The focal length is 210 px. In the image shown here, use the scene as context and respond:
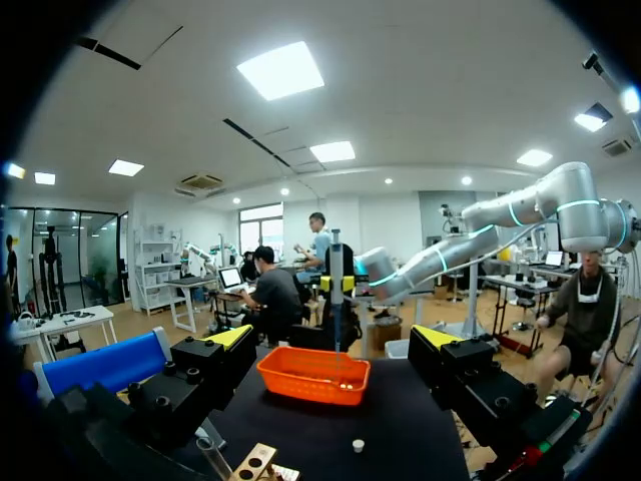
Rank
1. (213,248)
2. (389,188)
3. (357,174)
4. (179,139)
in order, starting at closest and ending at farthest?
(179,139) < (213,248) < (357,174) < (389,188)

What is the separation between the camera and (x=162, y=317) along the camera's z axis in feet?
9.50

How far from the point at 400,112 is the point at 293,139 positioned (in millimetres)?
1441

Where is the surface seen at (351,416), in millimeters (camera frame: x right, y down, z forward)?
(48, 395, 394)

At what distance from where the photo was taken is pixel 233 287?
211.5 cm

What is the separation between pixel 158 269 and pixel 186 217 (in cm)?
152.9

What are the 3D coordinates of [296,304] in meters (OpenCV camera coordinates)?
(-0.306, 0.479, 1.856)

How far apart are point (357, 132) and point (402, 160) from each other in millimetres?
1349

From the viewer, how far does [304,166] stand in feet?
11.92

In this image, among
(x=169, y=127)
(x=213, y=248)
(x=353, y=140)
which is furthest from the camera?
(x=213, y=248)

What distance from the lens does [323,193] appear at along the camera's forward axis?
17.061 ft

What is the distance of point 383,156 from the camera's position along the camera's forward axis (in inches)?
131.13

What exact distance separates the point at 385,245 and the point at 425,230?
1128 mm

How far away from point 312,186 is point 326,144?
1.76 meters

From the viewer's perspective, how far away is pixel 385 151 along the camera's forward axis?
3105 millimetres

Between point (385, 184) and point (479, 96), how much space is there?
323.1cm

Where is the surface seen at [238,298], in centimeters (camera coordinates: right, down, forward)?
(-87.2, 44.7, 184.8)

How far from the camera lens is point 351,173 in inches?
151.24

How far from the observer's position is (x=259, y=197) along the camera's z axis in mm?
5001

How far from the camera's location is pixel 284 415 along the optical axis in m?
0.39

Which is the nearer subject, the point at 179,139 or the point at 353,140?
the point at 179,139

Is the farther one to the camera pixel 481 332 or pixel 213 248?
pixel 213 248

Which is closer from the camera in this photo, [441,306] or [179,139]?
[179,139]
